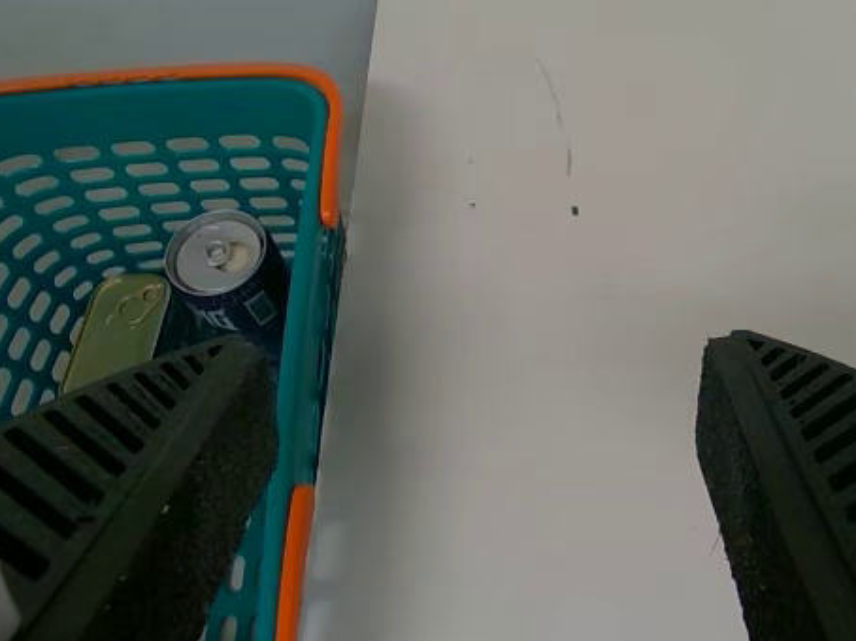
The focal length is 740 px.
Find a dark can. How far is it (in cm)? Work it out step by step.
Pixel: (227, 266)
Opposite edges: (197, 318), (280, 256)
Size in pixels = sqrt((280 - 197)**2 + (318 - 256)**2) = 104 px
True size ~ 5.4 cm
Distance from the camera = focal length * true size / size in pixels = 740 * 5.4 / 104 = 38.4 cm
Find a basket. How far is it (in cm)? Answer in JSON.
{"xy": [68, 178], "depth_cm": 46.9}
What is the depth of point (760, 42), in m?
0.482
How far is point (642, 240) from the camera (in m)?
0.408
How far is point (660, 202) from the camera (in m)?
0.421
